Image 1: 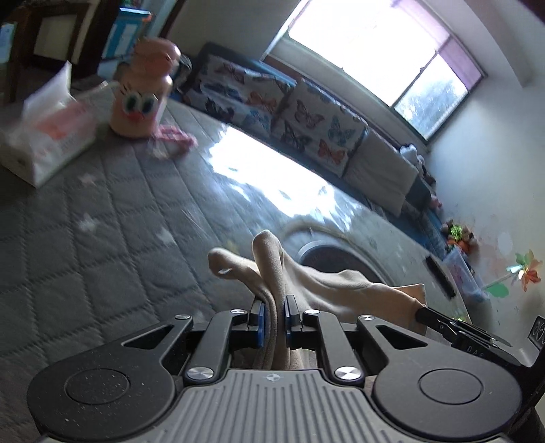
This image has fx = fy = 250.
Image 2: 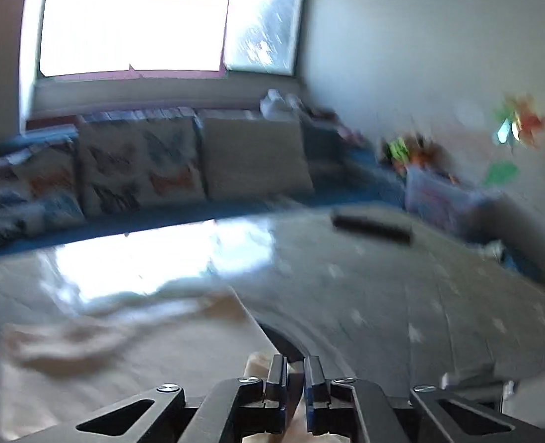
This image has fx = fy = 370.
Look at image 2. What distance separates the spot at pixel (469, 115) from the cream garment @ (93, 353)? 71.1 inches
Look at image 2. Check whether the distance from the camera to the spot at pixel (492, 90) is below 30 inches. nope
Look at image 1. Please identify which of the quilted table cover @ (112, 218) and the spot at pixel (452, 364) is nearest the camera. the spot at pixel (452, 364)
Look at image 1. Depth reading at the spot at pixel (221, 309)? 9.0 inches
